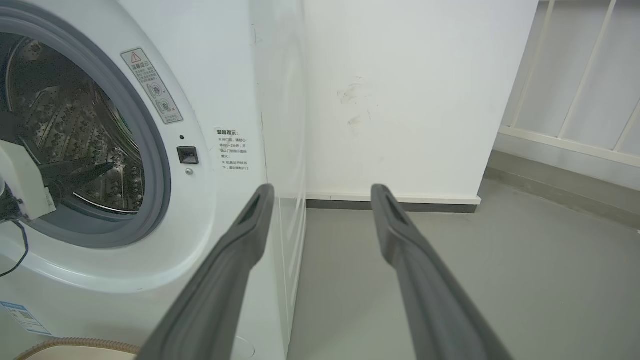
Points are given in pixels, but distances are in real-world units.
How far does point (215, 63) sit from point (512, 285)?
90.9 centimetres

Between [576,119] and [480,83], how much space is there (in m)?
0.753

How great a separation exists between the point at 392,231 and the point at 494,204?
123.2 cm

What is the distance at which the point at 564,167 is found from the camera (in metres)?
1.215

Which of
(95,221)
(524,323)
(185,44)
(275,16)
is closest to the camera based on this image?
(185,44)

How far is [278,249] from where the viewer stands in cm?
38.1

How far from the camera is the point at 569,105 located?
3.592ft

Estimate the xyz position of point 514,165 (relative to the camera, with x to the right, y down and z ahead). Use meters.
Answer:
(1.013, -0.056, 1.252)

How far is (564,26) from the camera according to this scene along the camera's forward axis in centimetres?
101.6

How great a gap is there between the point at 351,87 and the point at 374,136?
0.625 feet

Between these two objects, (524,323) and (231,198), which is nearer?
(231,198)

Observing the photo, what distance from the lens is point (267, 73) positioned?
0.272 m

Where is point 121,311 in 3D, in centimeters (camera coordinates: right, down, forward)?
(-36.0, 24.8, 43.6)

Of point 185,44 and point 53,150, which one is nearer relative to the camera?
point 185,44

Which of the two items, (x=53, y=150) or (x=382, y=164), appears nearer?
(x=53, y=150)

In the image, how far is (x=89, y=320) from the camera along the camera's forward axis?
0.462m

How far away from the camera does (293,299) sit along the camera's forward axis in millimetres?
600

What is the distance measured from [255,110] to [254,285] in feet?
0.885

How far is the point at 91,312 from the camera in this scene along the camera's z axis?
1.464ft

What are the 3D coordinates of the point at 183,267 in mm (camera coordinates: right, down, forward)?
(-210, 142, 380)

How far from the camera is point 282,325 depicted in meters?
0.444

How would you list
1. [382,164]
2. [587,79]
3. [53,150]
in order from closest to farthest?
[53,150] < [382,164] < [587,79]

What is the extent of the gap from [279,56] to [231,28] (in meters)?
0.118
